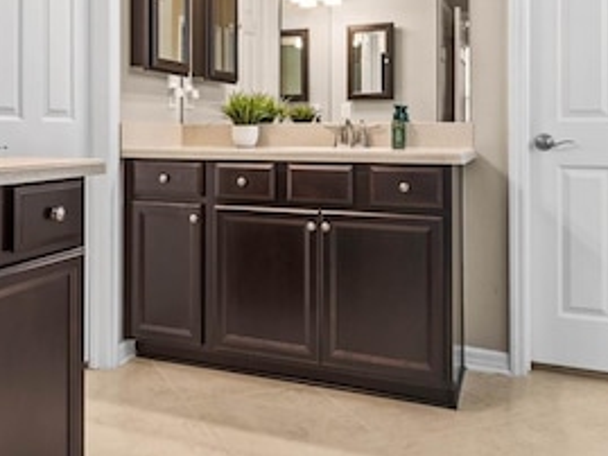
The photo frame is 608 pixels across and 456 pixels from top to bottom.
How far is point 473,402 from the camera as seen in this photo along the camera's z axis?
9.01ft

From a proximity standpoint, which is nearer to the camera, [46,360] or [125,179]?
[46,360]

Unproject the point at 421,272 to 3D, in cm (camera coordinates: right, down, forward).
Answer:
(39, 14, 256)

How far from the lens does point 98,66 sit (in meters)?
2.76

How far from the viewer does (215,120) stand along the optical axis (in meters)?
3.31

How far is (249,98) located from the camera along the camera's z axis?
10.4 feet

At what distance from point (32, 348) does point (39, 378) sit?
0.24ft

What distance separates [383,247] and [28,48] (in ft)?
4.87

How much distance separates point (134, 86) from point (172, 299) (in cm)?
93

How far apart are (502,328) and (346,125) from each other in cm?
105

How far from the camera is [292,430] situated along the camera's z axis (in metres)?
2.43

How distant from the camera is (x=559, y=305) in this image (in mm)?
3104

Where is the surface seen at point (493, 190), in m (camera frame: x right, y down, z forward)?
(0.76, -0.17, 3.01)

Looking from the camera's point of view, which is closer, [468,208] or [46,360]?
[46,360]

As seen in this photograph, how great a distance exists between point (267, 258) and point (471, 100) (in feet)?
3.57

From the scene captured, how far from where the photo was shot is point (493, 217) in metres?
3.03

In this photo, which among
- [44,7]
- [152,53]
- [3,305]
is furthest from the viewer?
[152,53]

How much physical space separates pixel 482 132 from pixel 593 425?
1138mm

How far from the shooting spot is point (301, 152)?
264 centimetres

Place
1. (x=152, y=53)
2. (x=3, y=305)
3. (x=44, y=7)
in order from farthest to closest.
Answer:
(x=152, y=53) → (x=44, y=7) → (x=3, y=305)

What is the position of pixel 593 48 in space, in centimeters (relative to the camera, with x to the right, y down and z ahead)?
(114, -73, 291)

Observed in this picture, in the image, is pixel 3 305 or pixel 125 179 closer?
pixel 3 305

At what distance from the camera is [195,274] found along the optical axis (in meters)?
2.84
